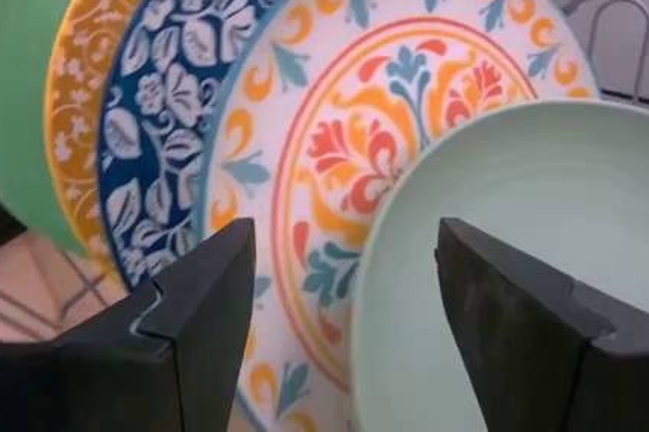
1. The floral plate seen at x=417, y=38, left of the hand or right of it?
I'd say right.
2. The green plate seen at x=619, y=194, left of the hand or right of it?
I'd say right.
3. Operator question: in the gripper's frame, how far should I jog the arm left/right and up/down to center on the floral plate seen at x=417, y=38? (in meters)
Shift 0.027 meters right and 0.032 meters up.
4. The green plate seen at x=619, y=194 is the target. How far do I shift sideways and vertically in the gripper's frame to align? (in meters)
Move the gripper 0.106 meters right and 0.025 meters down.
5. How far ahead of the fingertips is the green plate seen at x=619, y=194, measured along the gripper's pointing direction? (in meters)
Approx. 0.077 meters.
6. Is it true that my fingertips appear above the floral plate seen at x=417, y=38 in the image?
No.
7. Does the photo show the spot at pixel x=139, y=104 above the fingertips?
Yes.
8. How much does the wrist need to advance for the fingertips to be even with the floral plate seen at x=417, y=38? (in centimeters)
About 9.1 centimeters along the axis.
